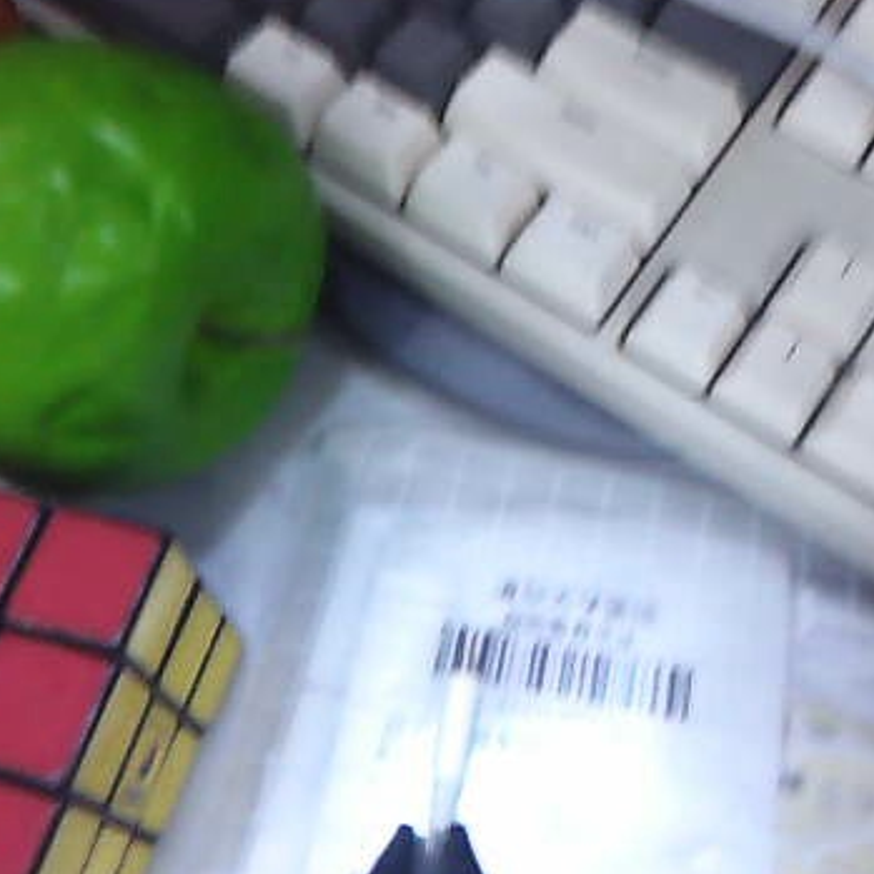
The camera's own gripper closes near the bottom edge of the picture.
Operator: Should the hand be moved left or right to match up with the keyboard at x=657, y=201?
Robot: right
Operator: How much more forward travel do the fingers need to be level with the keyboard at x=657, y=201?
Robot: 149 millimetres
